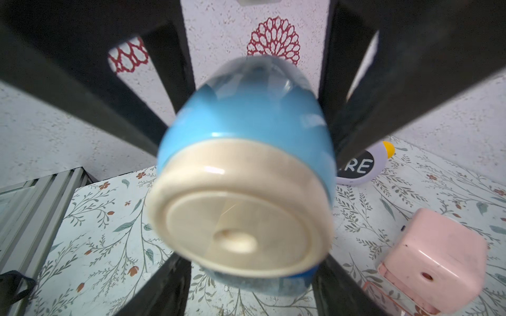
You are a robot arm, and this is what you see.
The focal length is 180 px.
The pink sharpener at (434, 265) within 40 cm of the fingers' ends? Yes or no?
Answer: Yes.
